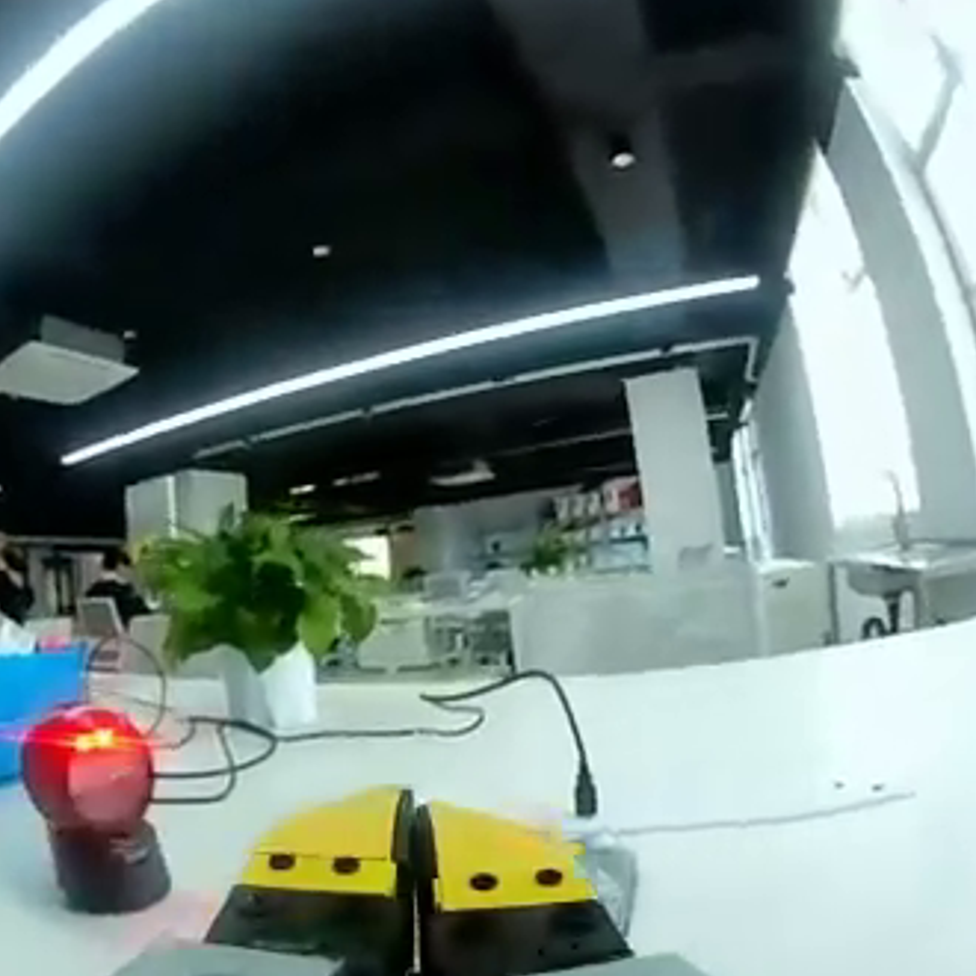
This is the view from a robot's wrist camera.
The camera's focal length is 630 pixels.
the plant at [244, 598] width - 21.8 centimetres
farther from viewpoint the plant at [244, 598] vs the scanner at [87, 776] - The plant
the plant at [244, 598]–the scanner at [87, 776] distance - 49.6 centimetres
